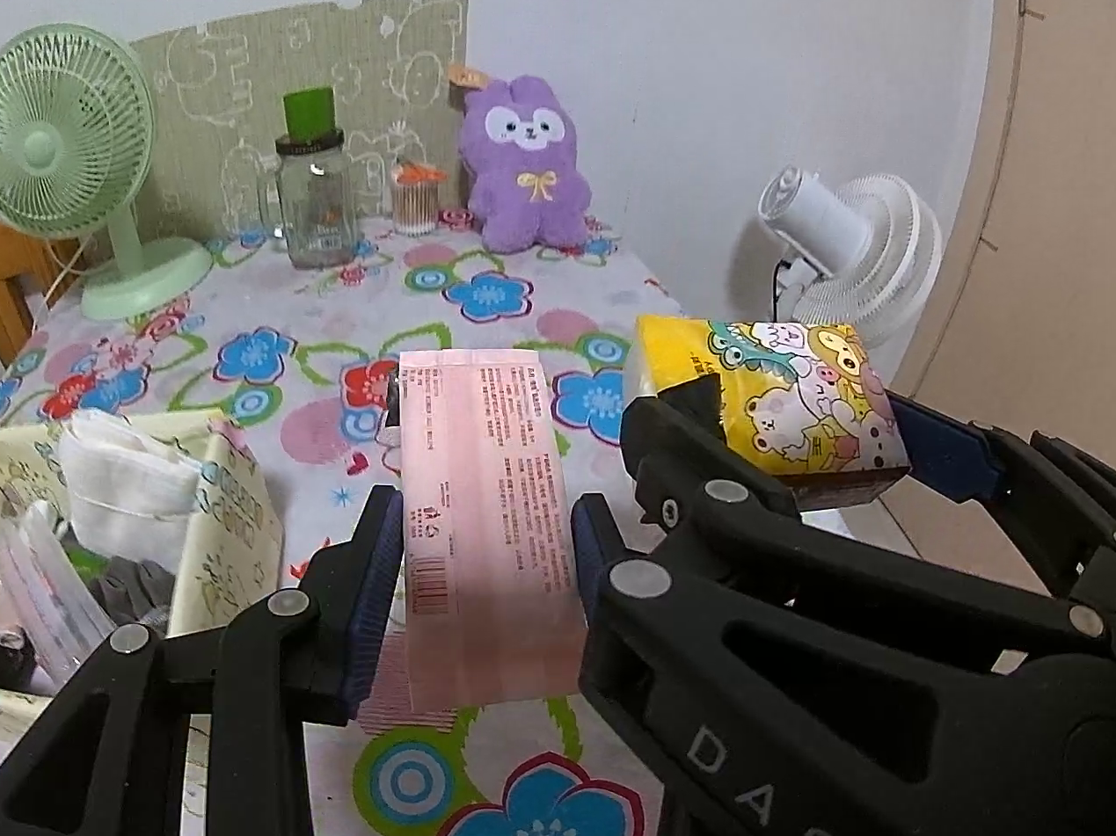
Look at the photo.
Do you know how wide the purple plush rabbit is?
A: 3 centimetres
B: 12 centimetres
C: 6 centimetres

B

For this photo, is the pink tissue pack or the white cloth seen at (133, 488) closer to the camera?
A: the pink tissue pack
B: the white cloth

A

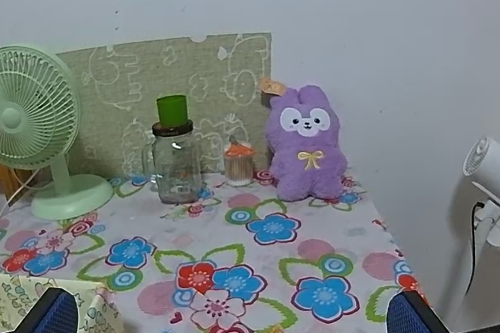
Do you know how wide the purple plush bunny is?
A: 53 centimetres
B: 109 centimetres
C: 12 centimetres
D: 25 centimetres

C

